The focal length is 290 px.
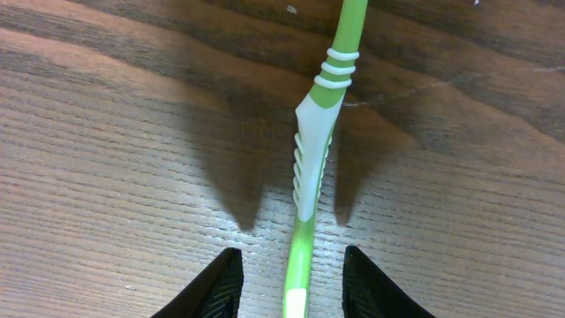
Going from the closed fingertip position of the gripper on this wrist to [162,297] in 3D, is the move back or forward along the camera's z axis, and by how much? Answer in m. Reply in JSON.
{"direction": "forward", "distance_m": 0.031}

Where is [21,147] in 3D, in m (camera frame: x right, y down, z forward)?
(-0.089, -0.004, 0.096)

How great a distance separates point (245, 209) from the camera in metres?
0.103

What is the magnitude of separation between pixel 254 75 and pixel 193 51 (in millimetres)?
18

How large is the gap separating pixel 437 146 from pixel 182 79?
3.17 inches

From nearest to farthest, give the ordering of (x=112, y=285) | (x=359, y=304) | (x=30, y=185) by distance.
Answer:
(x=359, y=304) → (x=30, y=185) → (x=112, y=285)

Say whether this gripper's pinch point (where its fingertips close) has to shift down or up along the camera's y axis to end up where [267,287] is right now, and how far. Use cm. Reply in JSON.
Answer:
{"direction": "down", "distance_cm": 2.0}

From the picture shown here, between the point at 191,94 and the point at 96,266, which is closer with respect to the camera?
the point at 191,94

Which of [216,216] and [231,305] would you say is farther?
[216,216]

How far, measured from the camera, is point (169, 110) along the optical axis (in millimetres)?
88

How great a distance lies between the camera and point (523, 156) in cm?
9.0

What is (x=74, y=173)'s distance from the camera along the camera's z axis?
0.100 metres

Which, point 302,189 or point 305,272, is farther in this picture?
point 305,272

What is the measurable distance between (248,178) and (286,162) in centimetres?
1.4

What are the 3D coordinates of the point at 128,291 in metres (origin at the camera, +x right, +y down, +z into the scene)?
(-0.069, 0.058, 0.125)

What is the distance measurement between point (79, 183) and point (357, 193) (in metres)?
0.098

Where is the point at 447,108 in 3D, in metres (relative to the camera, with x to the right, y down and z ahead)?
(0.048, -0.015, 0.084)

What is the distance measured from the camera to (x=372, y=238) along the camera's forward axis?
0.107 metres

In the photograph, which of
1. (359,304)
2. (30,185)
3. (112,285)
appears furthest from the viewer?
(112,285)

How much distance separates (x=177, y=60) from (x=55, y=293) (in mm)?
124

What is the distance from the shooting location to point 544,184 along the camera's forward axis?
9.4 centimetres

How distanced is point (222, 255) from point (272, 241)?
0.095 feet

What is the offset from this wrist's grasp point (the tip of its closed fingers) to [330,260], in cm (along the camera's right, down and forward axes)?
(1.9, 0.6, 1.7)

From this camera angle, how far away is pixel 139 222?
108 mm

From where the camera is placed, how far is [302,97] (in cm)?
8.4

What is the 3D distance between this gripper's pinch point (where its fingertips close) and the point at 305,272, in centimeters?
1.8

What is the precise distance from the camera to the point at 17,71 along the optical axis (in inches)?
3.34
